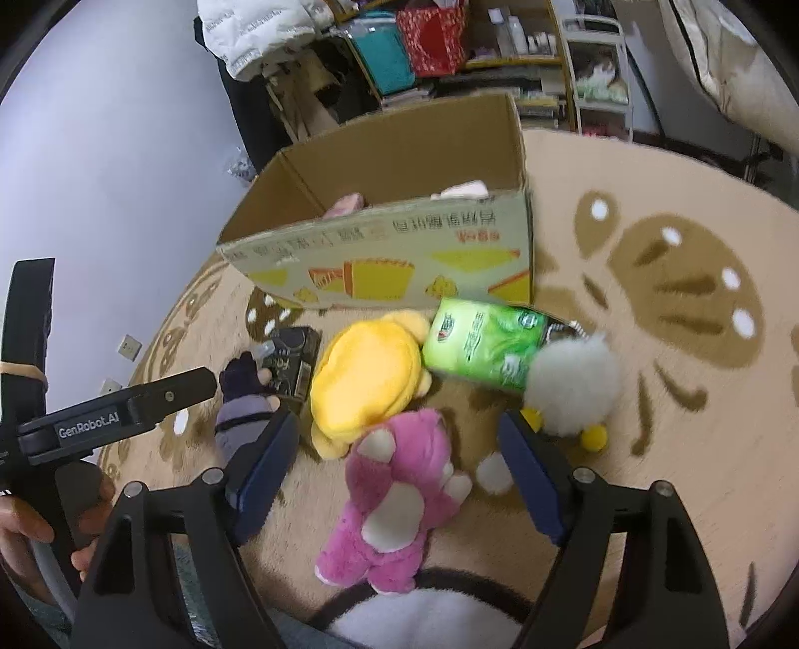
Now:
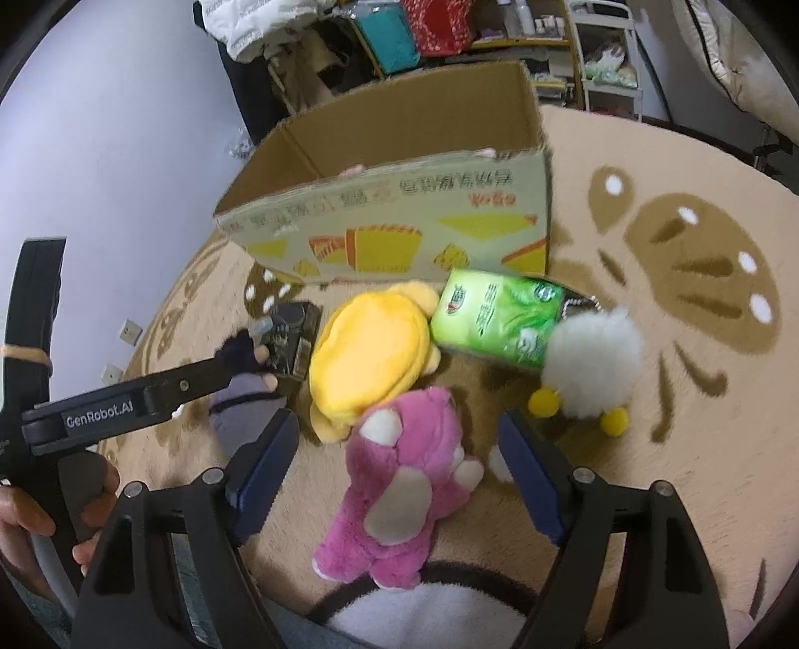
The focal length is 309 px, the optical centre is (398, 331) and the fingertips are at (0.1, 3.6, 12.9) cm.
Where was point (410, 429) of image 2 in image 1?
[403, 447]
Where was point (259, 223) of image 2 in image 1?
[261, 253]
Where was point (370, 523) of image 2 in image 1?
[368, 532]
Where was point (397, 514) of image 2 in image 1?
[392, 524]
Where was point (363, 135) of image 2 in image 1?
[360, 164]
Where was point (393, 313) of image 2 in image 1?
[387, 340]
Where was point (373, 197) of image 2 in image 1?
[369, 234]
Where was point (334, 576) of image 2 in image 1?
[334, 581]
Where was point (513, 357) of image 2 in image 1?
[498, 381]
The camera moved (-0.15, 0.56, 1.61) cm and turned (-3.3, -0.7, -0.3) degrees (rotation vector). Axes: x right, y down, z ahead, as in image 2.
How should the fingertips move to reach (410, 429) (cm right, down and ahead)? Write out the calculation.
In image 1: (403, 447)
Lens distortion: small
Without the rotation = (403, 447) rotated by (3.3, 0.7, 0.3) degrees = (406, 427)
Parallax in x = 406 - 410 = -4 px, too small to triangulate
Estimated depth ≈ 14.0 cm
Right of the camera ≈ 0.6 cm
Down from the camera ≈ 4.6 cm
From the fingertips = (right, down, depth) - fingertips = (0.6, 4.6, 14.0) - (0.1, 3.6, 12.9) = (0.5, 1.0, 1.1) cm
Between the fingers? maybe
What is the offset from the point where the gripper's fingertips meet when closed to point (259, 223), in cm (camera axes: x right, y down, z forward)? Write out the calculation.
In image 1: (261, 253)
Lens distortion: too large to triangulate
Estimated depth ≈ 19.7 cm
Right of the camera ≈ -10.0 cm
Down from the camera ≈ -7.7 cm
From the fingertips = (right, down, depth) - fingertips = (-10.0, -7.7, 19.7) - (0.1, 3.6, 12.9) = (-10.1, -11.3, 6.8) cm
Between the fingers? no
